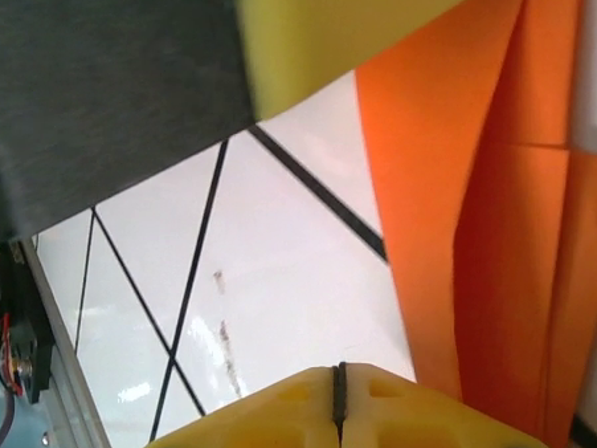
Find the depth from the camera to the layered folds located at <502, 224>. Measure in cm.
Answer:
around 8.4 centimetres
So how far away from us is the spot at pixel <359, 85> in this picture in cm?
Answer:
around 10.2 centimetres
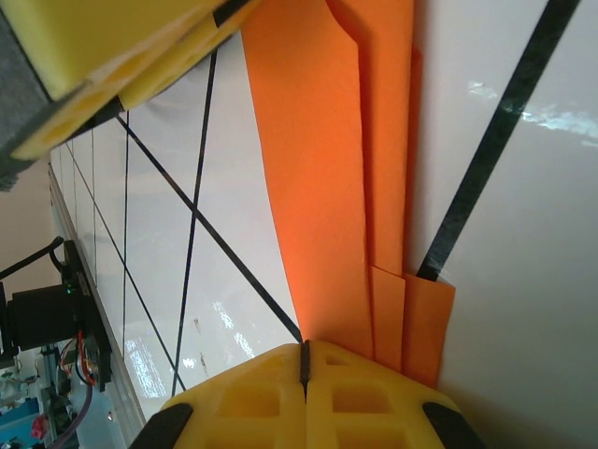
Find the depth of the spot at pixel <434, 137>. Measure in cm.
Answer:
around 6.6 centimetres
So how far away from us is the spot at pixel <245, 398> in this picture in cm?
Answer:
around 7.1 centimetres
